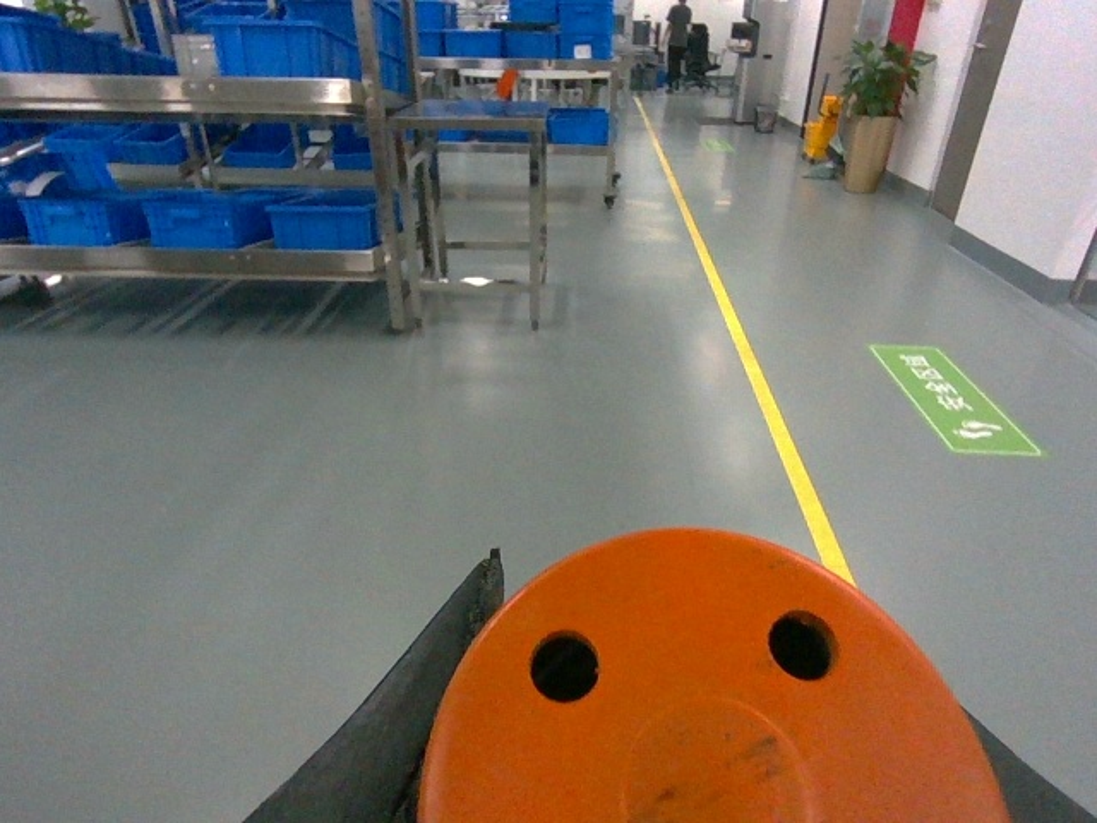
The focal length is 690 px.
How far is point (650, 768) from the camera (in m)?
0.07
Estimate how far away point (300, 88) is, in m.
2.14
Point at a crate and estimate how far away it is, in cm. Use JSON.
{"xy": [105, 218], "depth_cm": 248.3}
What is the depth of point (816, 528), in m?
1.72
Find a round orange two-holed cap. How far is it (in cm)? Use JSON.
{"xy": [683, 676], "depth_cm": 7.2}
